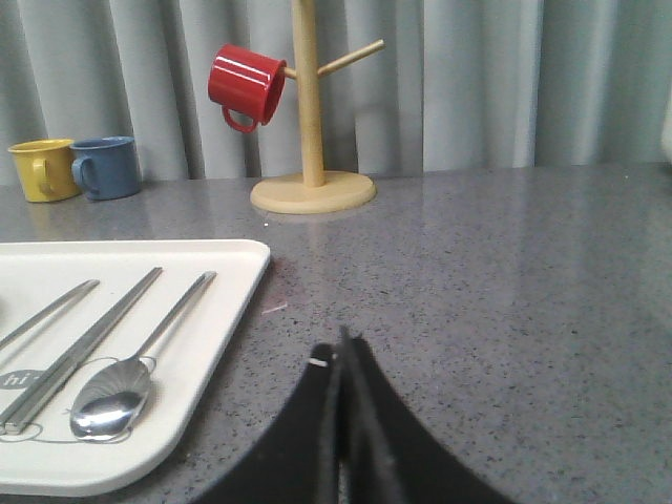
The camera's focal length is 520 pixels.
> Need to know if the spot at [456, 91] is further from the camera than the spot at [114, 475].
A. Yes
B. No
A
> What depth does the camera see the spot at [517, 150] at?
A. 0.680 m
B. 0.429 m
A
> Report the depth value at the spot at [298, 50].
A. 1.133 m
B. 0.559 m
B
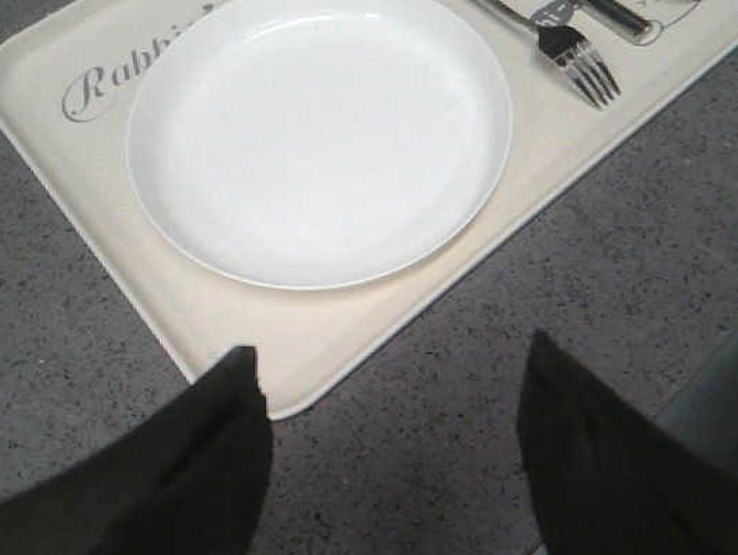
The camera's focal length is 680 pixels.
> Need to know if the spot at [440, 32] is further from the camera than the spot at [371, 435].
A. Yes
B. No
A
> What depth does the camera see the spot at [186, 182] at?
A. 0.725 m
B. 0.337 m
B
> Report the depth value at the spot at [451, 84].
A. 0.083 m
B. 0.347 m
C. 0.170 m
B
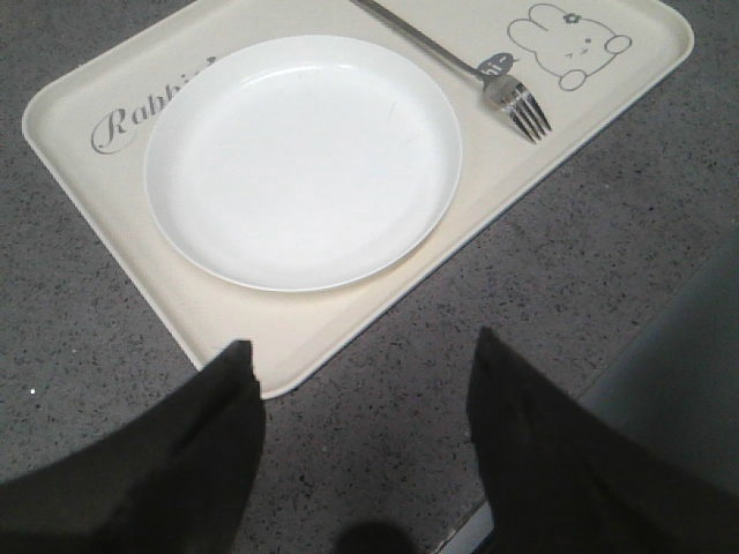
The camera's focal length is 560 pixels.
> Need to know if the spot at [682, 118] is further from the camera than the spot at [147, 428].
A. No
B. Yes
B
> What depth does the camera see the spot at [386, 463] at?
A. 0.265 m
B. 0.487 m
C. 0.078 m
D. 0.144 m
A
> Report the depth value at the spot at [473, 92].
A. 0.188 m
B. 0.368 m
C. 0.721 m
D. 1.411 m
B
